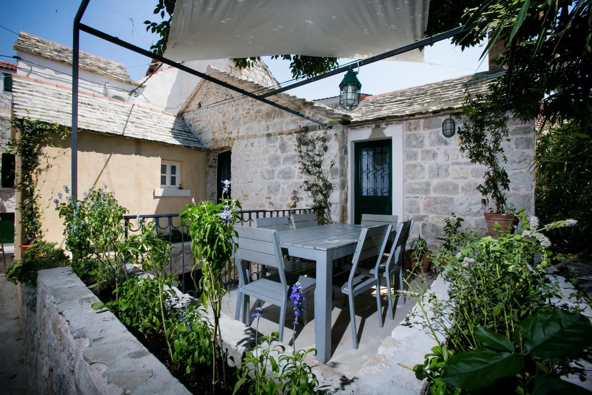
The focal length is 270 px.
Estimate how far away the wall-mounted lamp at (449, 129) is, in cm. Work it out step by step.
Endpoints: (449, 118), (449, 137)
True span ≈ 32.0 cm
Apparent span = 137 - 118 = 19 px
Distance = focal length * true span / apparent span = 270 * 32.0 / 19 = 454.7 cm
